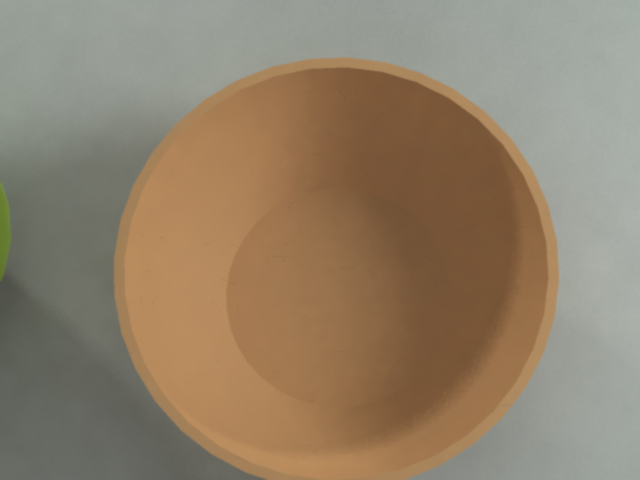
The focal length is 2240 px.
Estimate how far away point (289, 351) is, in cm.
65.3
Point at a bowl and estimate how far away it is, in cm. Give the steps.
Position in the image: (336, 272)
Edge pixels: (114, 268), (558, 268)
Span in pixels = 558 - 114 = 444 px
Actual span ≈ 12.4 cm
Distance = focal length · actual span / span in pixels = 2240 · 12.4 / 444 = 62.6 cm
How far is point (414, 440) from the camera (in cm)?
63.0
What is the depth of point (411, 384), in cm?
64.9
